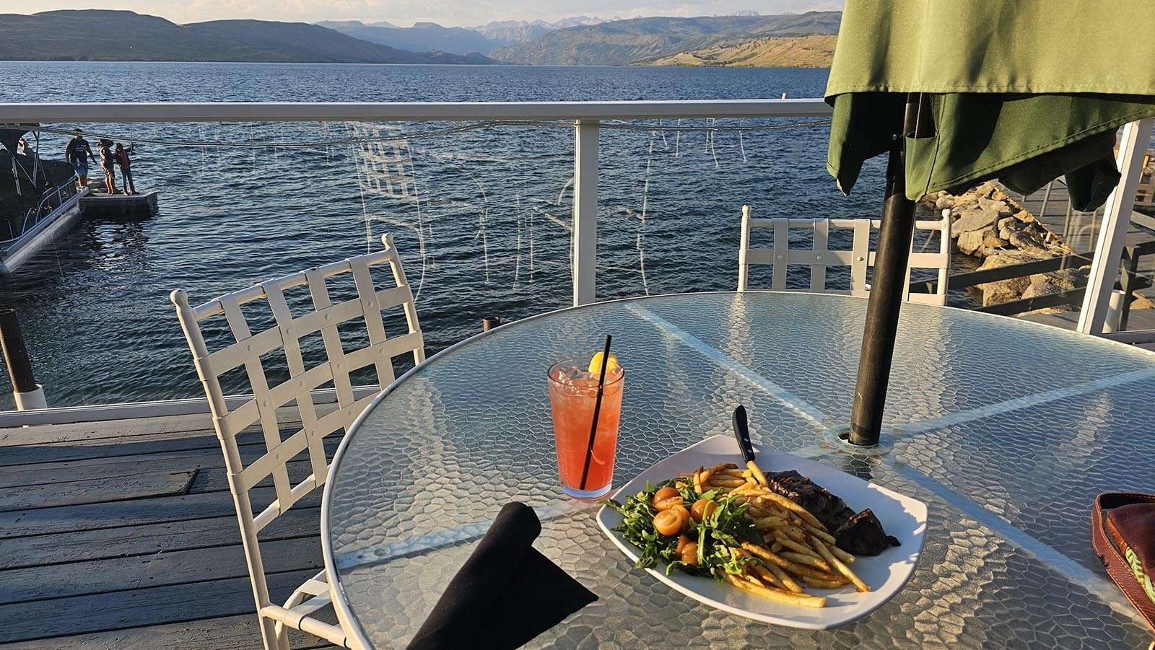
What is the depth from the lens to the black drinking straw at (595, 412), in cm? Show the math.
Edges: (609, 334), (582, 490)
Actual size parallel to the image plane ≈ 20.7 cm
Size in the image = √((609 − 582)² + (490 − 334)²) = 158 px
Focal length ≈ 690 px
Depth = focal length × actual size / size in the image = 690 × 20.7 / 158 = 90.4 cm
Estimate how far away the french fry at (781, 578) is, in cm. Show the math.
Edges: (766, 563), (800, 594)
Actual size parallel to the image plane ≈ 4.8 cm
Size in the image = √((800 − 766)² + (594 − 563)²) = 46 px
Depth = focal length × actual size / size in the image = 690 × 4.8 / 46 = 72.0 cm
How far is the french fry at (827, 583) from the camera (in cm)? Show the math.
Edges: (800, 580), (847, 585)
Actual size parallel to the image plane ≈ 4.9 cm
Size in the image = √((847 − 800)² + (585 − 580)²) = 47 px
Depth = focal length × actual size / size in the image = 690 × 4.9 / 47 = 71.9 cm
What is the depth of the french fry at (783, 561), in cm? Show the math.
Edges: (742, 544), (836, 580)
Actual size parallel to the image plane ≈ 10.8 cm
Size in the image = √((836 − 742)² + (580 − 544)²) = 101 px
Depth = focal length × actual size / size in the image = 690 × 10.8 / 101 = 73.8 cm
